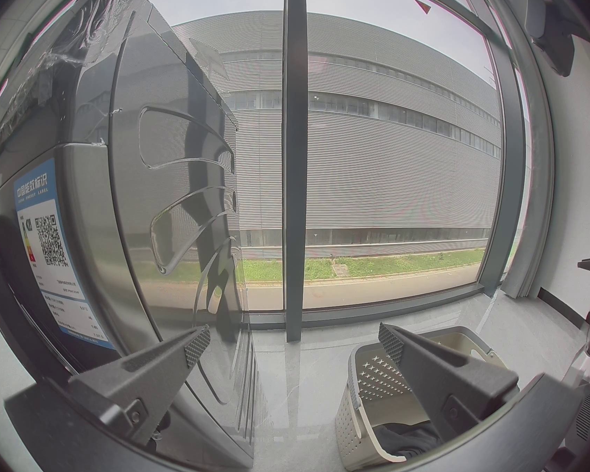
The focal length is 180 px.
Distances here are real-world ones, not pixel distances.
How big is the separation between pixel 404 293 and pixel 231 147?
1.104 metres

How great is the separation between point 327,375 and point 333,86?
1122 mm

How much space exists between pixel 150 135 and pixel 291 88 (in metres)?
0.540

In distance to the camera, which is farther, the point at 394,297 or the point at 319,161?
the point at 394,297

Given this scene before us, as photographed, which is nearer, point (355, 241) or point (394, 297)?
point (355, 241)

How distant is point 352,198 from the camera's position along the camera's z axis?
74.0 cm

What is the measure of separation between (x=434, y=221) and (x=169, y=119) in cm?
110.0

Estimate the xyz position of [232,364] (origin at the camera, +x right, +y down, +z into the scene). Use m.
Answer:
(-0.115, 0.241, 0.282)

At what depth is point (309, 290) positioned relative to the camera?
2.809 ft

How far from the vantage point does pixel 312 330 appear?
2.673ft

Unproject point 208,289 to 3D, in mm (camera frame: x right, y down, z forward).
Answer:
(-111, 69, 214)

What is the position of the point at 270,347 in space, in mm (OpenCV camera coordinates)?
(-107, 490, 712)

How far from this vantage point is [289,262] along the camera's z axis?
2.088 feet

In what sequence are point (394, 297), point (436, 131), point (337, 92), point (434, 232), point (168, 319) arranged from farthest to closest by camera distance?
point (394, 297)
point (434, 232)
point (436, 131)
point (337, 92)
point (168, 319)

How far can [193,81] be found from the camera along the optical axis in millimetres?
143

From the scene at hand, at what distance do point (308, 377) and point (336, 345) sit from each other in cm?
20.6

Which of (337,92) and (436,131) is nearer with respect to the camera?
(337,92)

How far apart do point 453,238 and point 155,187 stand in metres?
1.293

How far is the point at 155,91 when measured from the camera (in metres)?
0.089

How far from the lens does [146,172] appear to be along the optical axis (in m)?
0.098

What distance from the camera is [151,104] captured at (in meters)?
0.089

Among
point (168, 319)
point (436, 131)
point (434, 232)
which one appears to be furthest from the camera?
point (434, 232)

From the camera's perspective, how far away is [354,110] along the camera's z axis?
0.624 m
